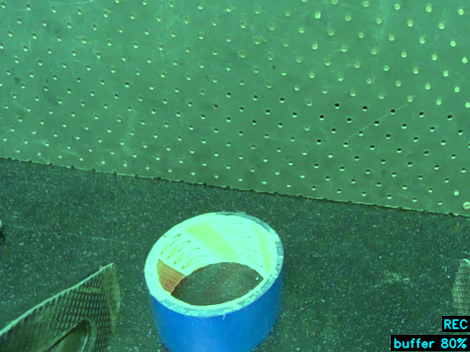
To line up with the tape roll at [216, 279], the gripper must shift left.
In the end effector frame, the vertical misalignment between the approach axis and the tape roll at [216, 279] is 14.9cm down.
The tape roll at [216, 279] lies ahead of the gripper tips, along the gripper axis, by 13.3cm.
